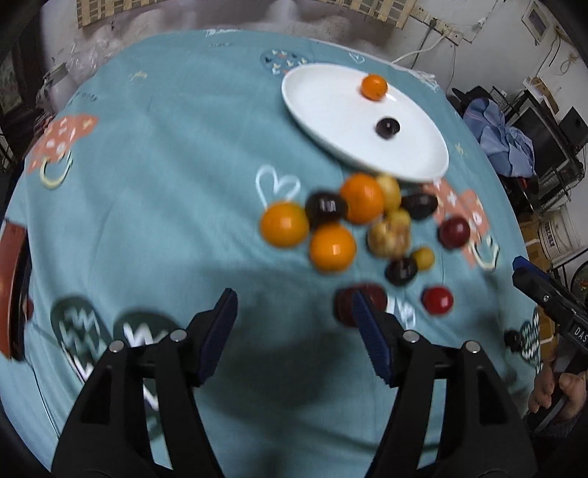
the spot at pixel (148, 180) observed depth:
7.2 inches
which nearer the spot at pixel (483, 239) or the spot at pixel (307, 417):
the spot at pixel (307, 417)
measured depth of the spot at pixel (173, 86):
9.7 inches
farthest of the spot at pixel (374, 345) and the spot at pixel (278, 394):
the spot at pixel (278, 394)
viewer distance to the spot at pixel (275, 208):
6.6 inches
